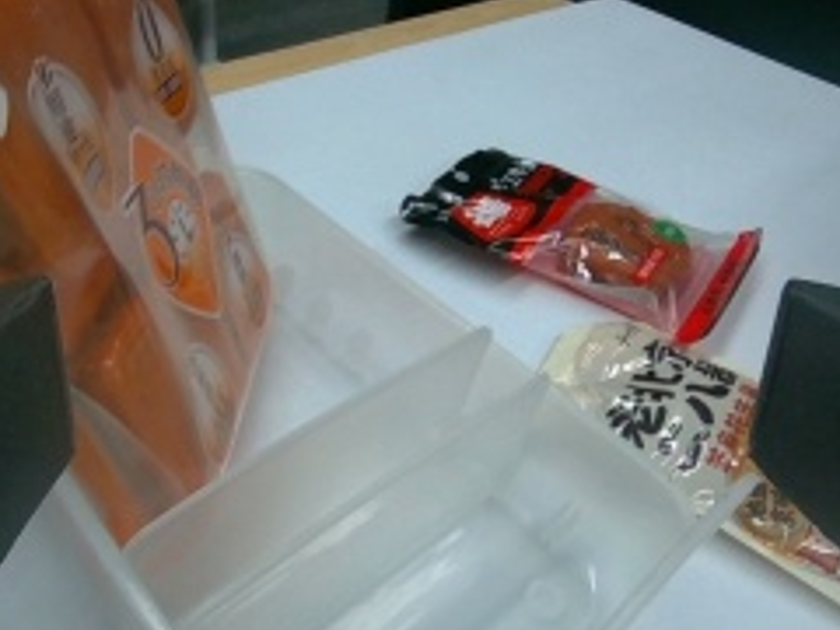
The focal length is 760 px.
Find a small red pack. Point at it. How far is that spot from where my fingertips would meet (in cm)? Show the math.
Where the fingertips would meet: at (431, 346), depth ≈ 11.2 cm
Small red pack: at (659, 271), depth ≈ 34.2 cm
Forward = object depth - fingertip depth = 34.2 - 11.2 = 23.0 cm
Right of the fingertips ≈ 12.3 cm
Down from the fingertips ≈ -3.0 cm
Total distance = √(forward² + right² + down²) = √(23.0² + 12.3² + (-3.0)²) = 26.3 cm
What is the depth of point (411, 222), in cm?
36.9
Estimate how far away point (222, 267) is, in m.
0.250
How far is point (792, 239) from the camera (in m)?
0.409
